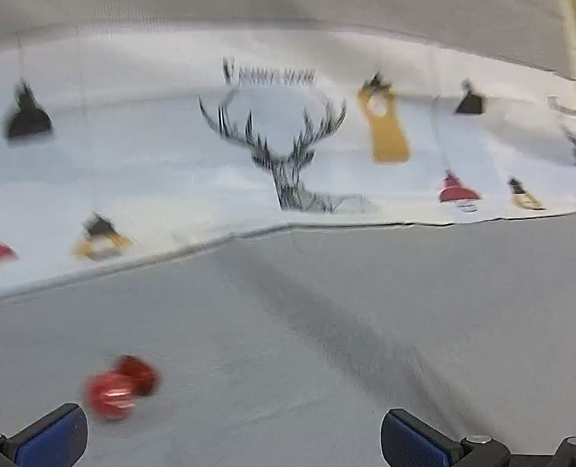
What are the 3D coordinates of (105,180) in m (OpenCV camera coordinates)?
(-0.203, -0.065, 0.487)

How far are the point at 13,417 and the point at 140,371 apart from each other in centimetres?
9.6

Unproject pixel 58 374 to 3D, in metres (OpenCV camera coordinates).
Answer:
(-0.166, 0.099, 0.290)

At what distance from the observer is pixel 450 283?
432 millimetres

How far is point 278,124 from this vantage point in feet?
1.83

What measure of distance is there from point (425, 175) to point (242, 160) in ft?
0.85

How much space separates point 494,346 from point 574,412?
9.1 cm

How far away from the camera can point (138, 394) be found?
0.919ft

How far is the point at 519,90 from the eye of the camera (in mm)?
692

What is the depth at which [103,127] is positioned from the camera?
481 mm

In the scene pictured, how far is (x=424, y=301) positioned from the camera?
0.40 m

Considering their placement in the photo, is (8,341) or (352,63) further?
(352,63)

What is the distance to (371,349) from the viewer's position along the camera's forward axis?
33.7 centimetres

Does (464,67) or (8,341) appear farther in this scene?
(464,67)

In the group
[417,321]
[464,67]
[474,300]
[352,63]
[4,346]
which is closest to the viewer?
[4,346]

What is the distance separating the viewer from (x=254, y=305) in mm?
377

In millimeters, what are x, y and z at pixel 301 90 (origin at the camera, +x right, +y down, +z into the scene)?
(19, -184, 568)

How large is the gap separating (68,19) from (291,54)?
0.28 metres

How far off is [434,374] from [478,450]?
24.9cm

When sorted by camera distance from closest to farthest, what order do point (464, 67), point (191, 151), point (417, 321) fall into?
point (417, 321), point (191, 151), point (464, 67)

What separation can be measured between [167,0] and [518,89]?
56.7 cm

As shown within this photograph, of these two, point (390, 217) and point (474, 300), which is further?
point (390, 217)

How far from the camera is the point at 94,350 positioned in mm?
315
